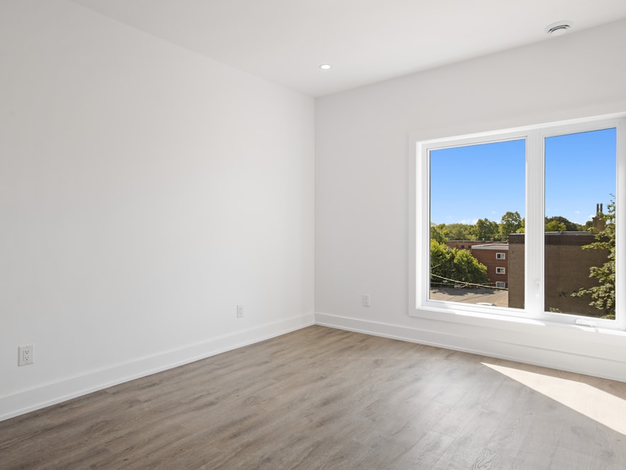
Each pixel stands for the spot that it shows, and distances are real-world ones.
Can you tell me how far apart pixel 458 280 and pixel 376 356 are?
44.6 inches

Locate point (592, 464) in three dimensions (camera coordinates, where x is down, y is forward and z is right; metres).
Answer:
(1.11, 1.97, 1.36)

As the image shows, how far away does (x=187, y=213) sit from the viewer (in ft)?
11.8

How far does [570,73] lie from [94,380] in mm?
4253

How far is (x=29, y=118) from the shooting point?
8.74 ft

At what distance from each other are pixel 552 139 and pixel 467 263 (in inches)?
52.1

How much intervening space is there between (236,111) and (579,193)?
3.14m

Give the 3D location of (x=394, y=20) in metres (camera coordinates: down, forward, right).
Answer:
(-1.58, 3.03, 0.61)

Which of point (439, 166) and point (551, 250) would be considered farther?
point (439, 166)

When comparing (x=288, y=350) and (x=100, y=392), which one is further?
(x=288, y=350)

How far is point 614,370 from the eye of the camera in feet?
9.93

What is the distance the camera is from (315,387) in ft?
9.77

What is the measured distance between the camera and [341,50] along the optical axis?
139 inches

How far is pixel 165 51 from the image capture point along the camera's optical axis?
3415 mm

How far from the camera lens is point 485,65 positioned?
3.62 meters

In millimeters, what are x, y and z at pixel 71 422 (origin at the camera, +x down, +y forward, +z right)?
(1107, 2484, -1425)

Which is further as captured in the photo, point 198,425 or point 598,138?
point 598,138

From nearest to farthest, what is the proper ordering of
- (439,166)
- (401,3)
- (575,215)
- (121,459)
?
1. (121,459)
2. (401,3)
3. (575,215)
4. (439,166)

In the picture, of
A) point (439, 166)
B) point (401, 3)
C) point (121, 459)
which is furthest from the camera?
point (439, 166)

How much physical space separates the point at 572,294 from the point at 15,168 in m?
4.16

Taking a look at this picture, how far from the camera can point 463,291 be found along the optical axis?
3.98 meters

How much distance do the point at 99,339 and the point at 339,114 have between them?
10.7ft

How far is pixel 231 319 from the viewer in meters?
3.95
